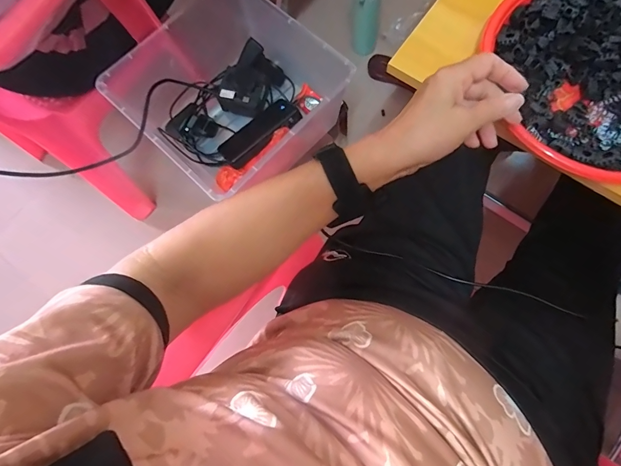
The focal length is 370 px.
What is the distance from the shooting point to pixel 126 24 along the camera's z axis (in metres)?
0.615

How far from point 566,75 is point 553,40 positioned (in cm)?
3.9

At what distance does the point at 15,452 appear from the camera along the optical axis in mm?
178

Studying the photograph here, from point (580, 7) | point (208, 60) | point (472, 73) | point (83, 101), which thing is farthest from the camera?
point (208, 60)

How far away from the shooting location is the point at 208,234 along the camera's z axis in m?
0.301

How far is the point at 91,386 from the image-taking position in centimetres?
23.4

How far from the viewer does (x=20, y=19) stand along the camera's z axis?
0.454 metres

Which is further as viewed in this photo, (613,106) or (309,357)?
(613,106)

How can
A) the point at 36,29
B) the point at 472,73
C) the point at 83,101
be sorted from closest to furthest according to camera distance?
the point at 472,73
the point at 36,29
the point at 83,101

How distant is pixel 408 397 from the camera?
276mm

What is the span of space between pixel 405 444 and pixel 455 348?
0.330 ft

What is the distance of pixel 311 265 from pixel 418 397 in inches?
8.10

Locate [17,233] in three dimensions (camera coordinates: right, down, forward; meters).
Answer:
(-0.743, -0.002, 0.995)

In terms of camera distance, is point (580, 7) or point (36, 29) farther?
point (36, 29)

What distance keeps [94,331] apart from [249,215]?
0.424ft

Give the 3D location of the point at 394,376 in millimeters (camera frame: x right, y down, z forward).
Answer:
(68, 113, 290)

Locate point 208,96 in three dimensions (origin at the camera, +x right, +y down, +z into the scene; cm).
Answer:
(-20.3, -27.6, 74.5)

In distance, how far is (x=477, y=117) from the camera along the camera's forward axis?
286 millimetres

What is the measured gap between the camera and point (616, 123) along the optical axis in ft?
1.095

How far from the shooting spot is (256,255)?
0.316 m

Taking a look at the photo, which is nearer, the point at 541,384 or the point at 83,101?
the point at 541,384

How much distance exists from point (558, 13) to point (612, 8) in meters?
0.048

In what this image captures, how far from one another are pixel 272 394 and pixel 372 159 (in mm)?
189
